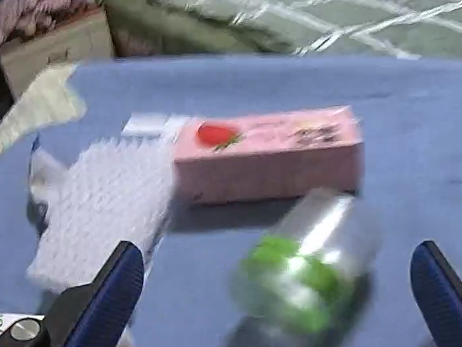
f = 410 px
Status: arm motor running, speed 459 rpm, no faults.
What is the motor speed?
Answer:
The motor speed is 459 rpm.
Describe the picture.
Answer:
A pink box, a blurry clear container with a green label and some white bubble wrap lie on a blue cloth, with gripper fingers at the bottom edges.
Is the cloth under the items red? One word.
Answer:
Blue
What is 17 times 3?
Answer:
17 times 3 is 51.
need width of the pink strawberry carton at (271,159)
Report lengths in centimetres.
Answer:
5.9 centimeters
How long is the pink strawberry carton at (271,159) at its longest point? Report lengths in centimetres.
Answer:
12.0 centimeters
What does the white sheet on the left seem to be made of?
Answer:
It seems to be made of plastic bubble wrap.
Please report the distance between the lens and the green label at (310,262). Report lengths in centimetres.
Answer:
17.3 centimeters
